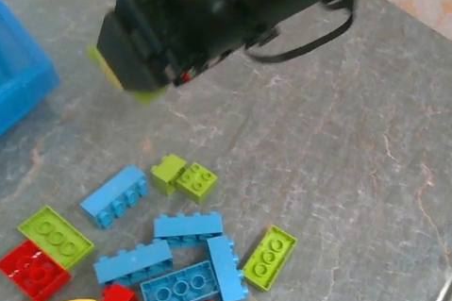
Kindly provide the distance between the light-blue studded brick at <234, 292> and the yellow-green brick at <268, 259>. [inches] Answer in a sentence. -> The light-blue studded brick at <234, 292> and the yellow-green brick at <268, 259> sit about 2.3 in from each other.
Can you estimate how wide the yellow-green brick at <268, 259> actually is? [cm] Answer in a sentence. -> To grasp the yellow-green brick at <268, 259>, the gripper must open about 3.3 cm.
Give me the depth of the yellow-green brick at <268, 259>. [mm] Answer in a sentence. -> The yellow-green brick at <268, 259> is at a depth of 379 mm.
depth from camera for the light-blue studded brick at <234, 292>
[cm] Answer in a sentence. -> The light-blue studded brick at <234, 292> is at a depth of 33.1 cm.
